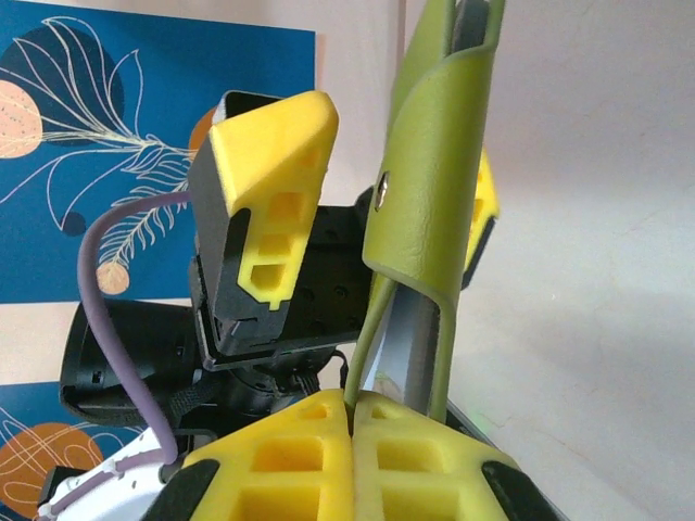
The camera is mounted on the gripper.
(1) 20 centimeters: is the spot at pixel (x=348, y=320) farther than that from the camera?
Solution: No
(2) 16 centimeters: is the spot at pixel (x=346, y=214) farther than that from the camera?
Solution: Yes
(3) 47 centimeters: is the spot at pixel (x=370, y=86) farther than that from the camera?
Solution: Yes
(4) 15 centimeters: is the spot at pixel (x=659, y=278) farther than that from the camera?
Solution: Yes
